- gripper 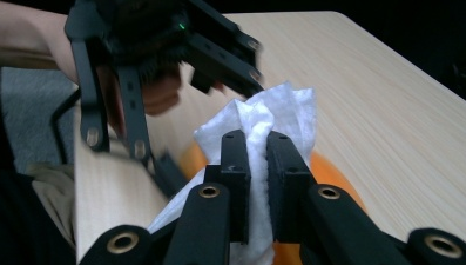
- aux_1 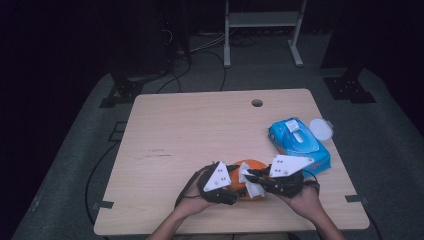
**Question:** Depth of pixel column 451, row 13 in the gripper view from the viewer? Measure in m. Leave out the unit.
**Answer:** 1.282

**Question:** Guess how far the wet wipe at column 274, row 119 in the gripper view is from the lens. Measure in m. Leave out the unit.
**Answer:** 0.117

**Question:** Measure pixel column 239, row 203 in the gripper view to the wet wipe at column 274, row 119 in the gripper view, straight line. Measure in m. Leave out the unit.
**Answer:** 0.054

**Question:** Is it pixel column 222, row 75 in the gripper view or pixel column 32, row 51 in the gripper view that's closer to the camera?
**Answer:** pixel column 222, row 75 in the gripper view

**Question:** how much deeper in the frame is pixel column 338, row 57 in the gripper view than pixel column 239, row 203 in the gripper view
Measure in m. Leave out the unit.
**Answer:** 0.414

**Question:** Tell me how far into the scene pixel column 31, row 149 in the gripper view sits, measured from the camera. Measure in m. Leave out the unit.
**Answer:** 1.004

